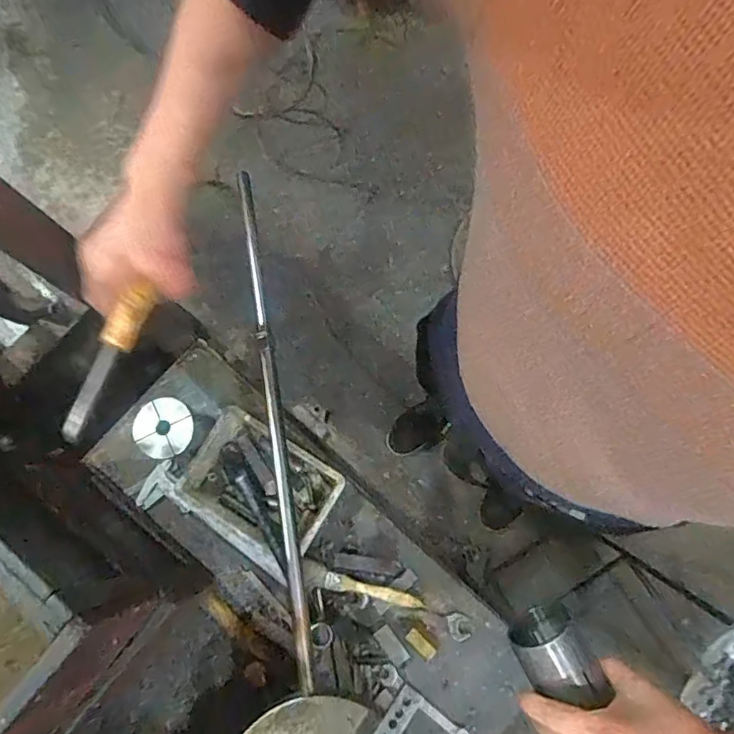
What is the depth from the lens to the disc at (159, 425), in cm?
58.3
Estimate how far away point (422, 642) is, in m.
0.60
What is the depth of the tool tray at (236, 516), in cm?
63.6
